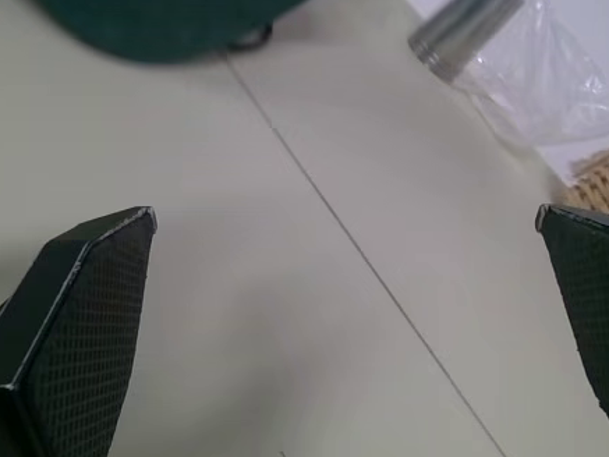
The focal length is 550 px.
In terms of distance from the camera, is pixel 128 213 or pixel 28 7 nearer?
pixel 128 213

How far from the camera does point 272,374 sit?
0.581 feet

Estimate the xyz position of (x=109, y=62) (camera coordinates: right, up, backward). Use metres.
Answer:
(-0.082, 0.070, -0.223)

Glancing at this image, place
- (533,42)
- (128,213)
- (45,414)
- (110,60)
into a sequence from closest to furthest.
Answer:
(45,414) < (128,213) < (110,60) < (533,42)

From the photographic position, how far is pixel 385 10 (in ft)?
1.941

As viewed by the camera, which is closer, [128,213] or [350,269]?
[128,213]

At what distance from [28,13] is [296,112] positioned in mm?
149

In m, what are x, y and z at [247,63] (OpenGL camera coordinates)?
(-0.032, 0.094, -0.308)

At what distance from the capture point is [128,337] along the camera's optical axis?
8.5 cm

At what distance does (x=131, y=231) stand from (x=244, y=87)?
8.46 inches

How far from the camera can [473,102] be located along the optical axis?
20.85 inches

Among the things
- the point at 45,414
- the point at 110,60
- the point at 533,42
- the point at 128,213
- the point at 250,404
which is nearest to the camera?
the point at 45,414

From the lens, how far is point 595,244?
3.37 inches

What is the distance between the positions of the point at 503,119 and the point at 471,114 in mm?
30

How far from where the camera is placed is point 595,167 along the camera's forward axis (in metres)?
0.447

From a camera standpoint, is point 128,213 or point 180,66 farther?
point 180,66

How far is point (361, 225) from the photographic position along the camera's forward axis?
0.281m

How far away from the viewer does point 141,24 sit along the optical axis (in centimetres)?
22.9

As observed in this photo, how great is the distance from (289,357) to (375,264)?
0.306 feet

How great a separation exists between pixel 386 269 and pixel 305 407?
10.7cm

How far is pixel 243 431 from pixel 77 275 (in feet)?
0.340

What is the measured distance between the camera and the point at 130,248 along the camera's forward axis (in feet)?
0.288

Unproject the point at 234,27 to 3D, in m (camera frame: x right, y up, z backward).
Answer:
(-0.034, 0.099, -0.265)
